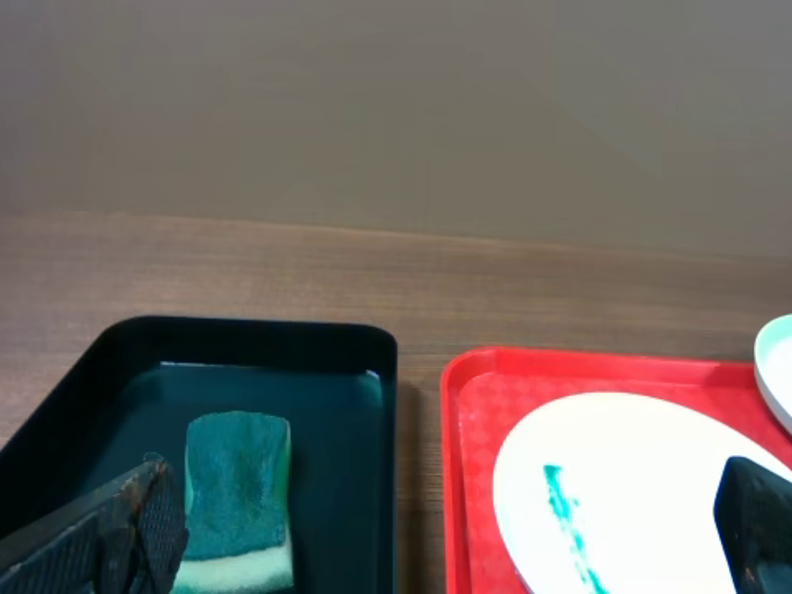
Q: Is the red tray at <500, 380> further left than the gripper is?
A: No.
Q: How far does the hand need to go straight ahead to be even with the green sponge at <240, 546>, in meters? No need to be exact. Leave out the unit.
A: 0.09
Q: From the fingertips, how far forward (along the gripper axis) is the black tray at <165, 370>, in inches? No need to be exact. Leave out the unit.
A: 9
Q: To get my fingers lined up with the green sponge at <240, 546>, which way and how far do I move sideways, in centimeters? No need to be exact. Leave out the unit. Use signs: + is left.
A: +9
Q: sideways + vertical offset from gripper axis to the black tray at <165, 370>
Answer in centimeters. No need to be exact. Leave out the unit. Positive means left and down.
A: (+19, +13)
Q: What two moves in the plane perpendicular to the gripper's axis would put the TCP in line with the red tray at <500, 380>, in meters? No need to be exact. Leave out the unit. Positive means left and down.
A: (-0.04, +0.15)
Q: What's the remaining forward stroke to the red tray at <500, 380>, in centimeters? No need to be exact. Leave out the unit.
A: 25
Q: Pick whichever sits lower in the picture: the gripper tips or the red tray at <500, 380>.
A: The gripper tips.
